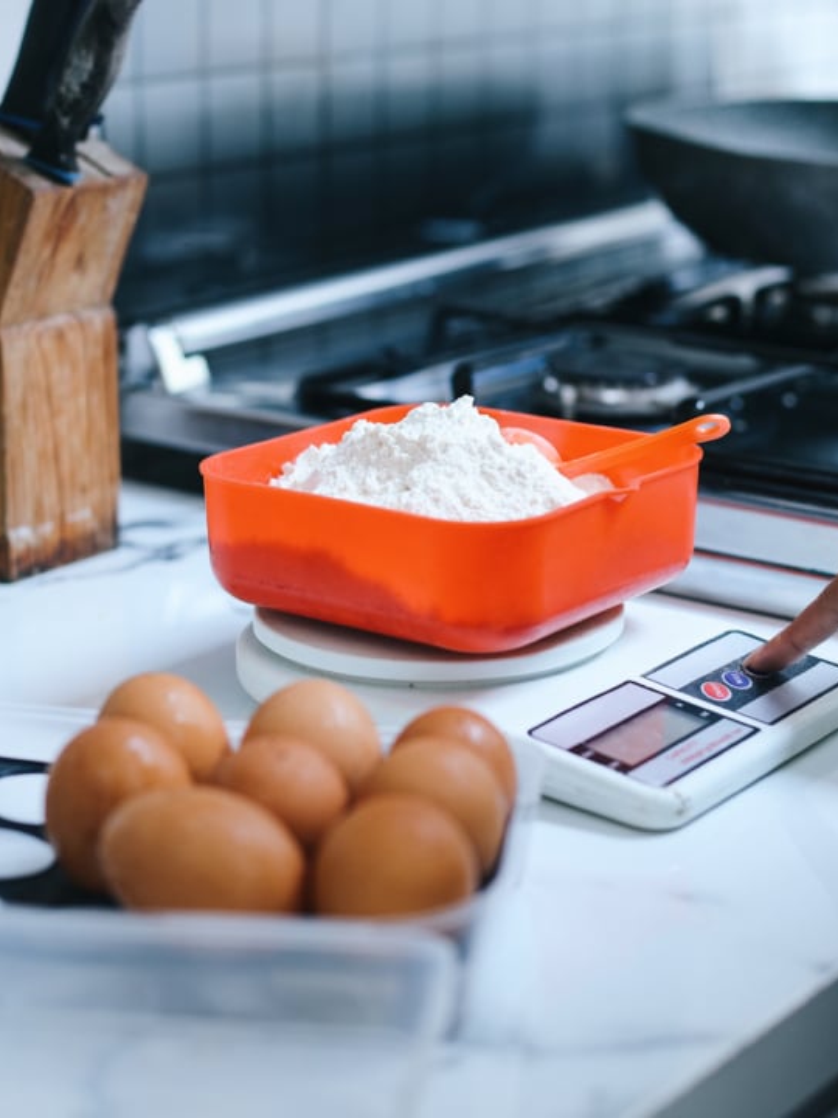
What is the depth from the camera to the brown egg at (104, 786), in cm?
67.1
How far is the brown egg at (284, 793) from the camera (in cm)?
65.8
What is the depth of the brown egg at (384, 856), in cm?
61.6
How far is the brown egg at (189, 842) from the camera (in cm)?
61.7
